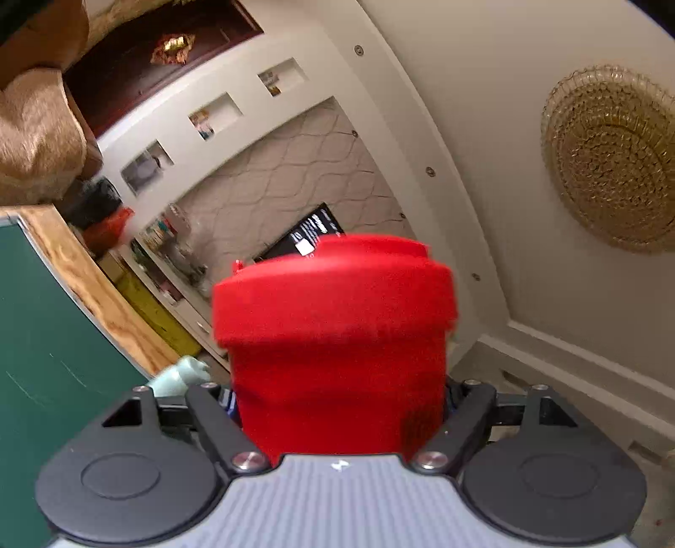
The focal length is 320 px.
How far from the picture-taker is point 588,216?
156.8 centimetres

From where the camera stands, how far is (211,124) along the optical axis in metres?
1.873

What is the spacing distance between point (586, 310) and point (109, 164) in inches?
150.58

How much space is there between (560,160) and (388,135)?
5.008 feet

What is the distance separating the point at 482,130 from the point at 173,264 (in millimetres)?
2366

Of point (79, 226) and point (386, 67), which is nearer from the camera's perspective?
point (79, 226)

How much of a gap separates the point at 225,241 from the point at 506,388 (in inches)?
139.16

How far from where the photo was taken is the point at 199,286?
2.100 m

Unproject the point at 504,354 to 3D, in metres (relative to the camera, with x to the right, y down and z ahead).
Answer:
(1.825, 0.676, 3.125)

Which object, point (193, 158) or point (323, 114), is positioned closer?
point (193, 158)

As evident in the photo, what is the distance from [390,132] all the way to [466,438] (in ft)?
9.535

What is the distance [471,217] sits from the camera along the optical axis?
8.441ft

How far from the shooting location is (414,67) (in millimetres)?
1903

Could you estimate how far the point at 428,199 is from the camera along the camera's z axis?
280.1cm

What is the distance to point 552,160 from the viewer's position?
5.089ft

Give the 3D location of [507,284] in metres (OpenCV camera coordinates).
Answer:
(1.621, -0.088, 2.749)

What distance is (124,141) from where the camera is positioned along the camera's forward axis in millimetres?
1589

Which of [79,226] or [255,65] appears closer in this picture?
[79,226]

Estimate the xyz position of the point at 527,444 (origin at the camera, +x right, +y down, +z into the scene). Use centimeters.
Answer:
(4.6, 3.8, 6.1)

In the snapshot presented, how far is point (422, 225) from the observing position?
2865 millimetres

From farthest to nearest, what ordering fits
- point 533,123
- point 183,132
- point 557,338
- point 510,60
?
1. point 557,338
2. point 183,132
3. point 533,123
4. point 510,60

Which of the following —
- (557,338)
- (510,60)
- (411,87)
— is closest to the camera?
(510,60)

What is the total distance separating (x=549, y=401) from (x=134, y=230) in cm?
224.5
